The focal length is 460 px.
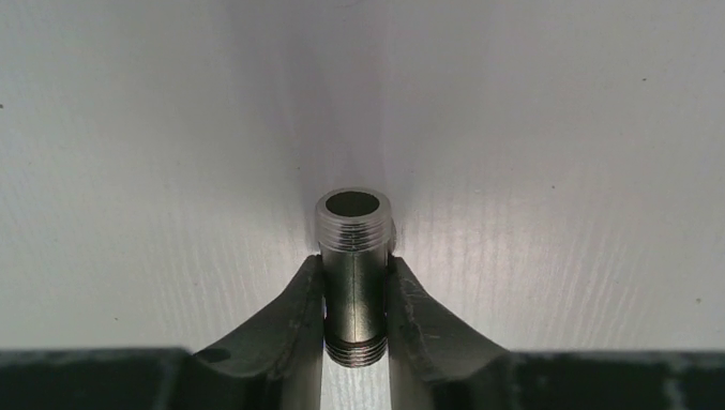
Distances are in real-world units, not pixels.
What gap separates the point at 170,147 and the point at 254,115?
0.091 ft

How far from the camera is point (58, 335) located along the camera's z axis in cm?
17.4

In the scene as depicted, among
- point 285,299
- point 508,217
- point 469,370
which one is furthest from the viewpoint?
point 508,217

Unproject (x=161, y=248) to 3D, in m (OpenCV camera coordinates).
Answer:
(-0.068, 0.015, 0.154)

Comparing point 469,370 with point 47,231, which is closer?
point 469,370

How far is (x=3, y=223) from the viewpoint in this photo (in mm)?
150

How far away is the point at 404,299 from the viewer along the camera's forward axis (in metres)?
0.105

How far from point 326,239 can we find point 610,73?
90 mm

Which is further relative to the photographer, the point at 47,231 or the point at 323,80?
the point at 47,231

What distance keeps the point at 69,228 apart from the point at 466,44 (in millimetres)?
137

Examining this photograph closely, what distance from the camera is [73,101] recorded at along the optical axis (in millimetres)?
130

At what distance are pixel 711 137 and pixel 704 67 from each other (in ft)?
0.073

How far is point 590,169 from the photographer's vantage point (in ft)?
0.460

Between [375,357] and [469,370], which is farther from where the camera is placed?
[375,357]

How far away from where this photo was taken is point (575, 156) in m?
0.138

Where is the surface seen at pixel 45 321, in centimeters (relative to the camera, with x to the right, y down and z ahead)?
(-11.9, 4.4, 17.1)

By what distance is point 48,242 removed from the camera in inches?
6.04

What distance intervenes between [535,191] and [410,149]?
42 millimetres

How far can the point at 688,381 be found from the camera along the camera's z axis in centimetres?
3.3

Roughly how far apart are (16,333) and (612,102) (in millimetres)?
222

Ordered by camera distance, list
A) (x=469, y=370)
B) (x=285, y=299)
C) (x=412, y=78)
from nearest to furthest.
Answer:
(x=469, y=370)
(x=285, y=299)
(x=412, y=78)

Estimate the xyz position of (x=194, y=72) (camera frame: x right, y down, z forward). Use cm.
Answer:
(-4.6, -3.6, 12.6)

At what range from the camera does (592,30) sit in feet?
0.395
